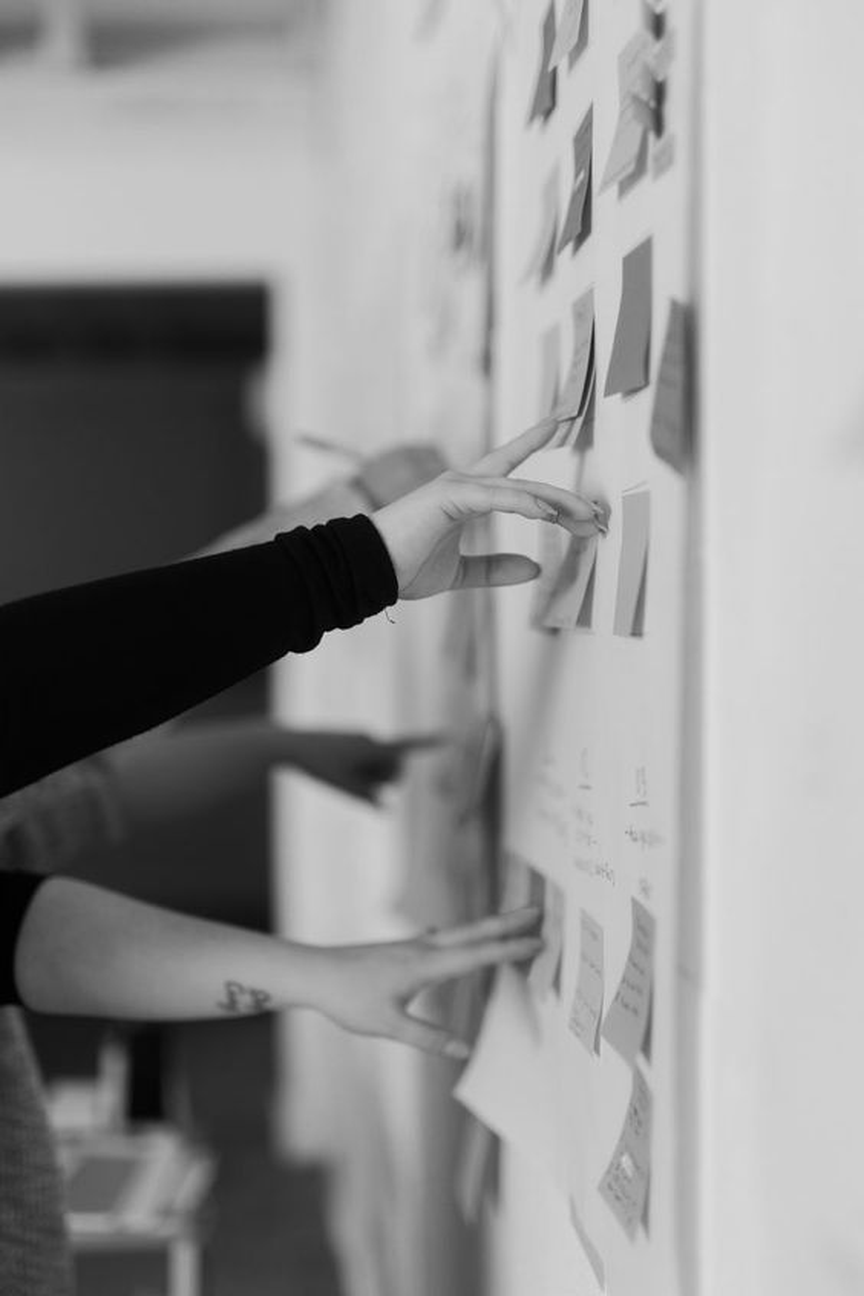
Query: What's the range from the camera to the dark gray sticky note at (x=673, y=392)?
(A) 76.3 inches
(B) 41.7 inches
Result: (B)
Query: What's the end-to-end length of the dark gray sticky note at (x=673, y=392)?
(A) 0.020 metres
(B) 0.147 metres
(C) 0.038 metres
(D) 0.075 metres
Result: (D)
